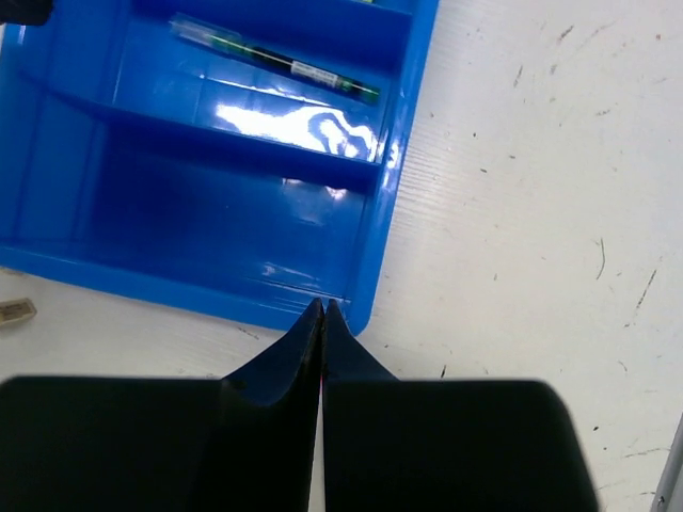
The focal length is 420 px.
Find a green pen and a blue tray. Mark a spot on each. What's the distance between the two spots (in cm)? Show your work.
Green pen: at (224, 42), depth ≈ 27.4 cm
Blue tray: at (178, 175), depth ≈ 28.1 cm
Difference in the image plane ≈ 9.3 cm
Depth difference = 28.1 - 27.4 = 0.7 cm
Straight-line distance = √(difference in the image plane² + depth difference²) = √(9.3² + 0.7²) = 9.3 cm
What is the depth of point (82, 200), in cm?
26.8
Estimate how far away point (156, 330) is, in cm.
28.7
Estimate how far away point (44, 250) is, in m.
0.214
